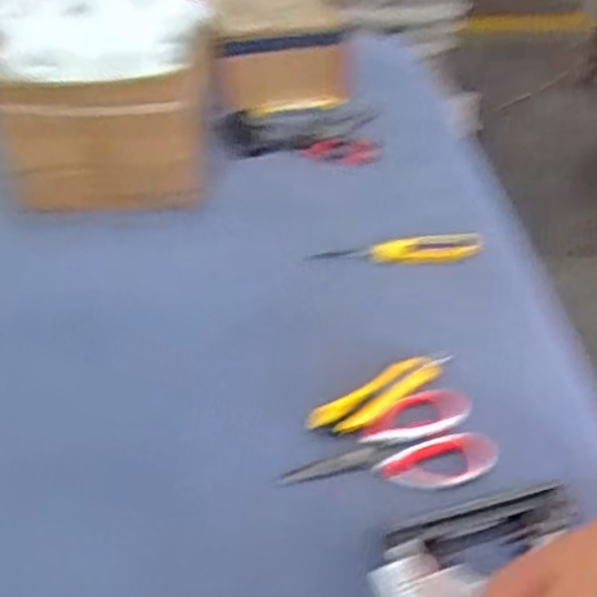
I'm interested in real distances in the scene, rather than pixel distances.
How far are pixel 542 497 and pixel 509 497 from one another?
0.030 m

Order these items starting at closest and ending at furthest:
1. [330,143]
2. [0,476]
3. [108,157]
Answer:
[0,476]
[108,157]
[330,143]

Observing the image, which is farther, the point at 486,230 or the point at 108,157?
the point at 486,230

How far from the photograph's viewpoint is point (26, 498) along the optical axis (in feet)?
2.676

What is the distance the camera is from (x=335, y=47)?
1273 mm

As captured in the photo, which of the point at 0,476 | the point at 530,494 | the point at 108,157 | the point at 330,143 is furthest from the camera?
the point at 330,143

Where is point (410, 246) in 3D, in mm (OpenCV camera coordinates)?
(140, -65, 922)

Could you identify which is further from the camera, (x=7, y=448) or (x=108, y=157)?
(x=108, y=157)

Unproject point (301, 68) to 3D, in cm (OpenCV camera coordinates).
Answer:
(0.5, -40.3, 128.4)

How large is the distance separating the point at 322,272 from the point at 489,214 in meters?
0.415

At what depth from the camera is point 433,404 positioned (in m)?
0.768

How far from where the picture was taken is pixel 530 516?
0.658m

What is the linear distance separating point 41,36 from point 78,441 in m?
0.532

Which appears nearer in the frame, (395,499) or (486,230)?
(395,499)

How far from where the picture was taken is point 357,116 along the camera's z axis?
1.180 metres

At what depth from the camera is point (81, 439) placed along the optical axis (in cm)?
81.8

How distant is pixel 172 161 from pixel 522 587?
71.4 centimetres

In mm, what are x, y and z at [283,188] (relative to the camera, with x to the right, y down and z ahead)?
(-23, -166, 1112)

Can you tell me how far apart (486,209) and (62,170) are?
0.674 m

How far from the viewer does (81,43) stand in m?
0.961

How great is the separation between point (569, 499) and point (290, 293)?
433 millimetres

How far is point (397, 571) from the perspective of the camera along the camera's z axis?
1.952 ft

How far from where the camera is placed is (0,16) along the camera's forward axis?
95.3 centimetres
